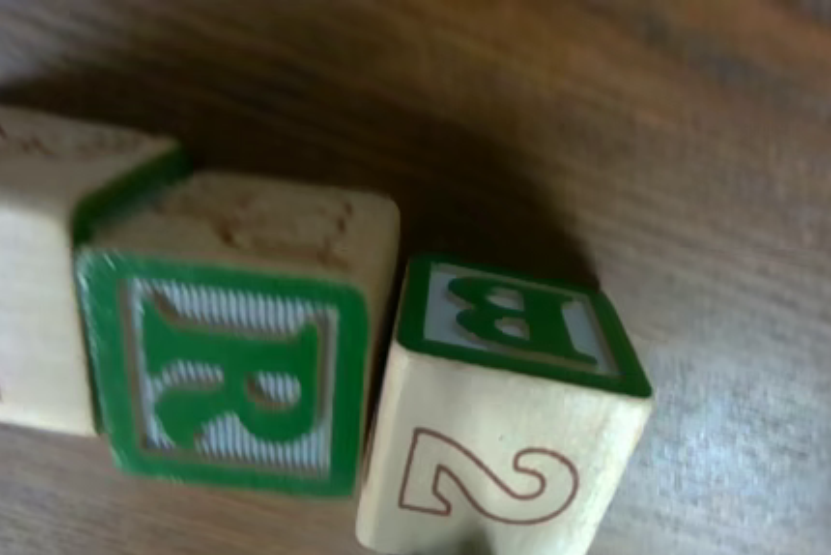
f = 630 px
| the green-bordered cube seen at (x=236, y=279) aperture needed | 3.0 cm |
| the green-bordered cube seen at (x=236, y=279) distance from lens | 6.2 cm |
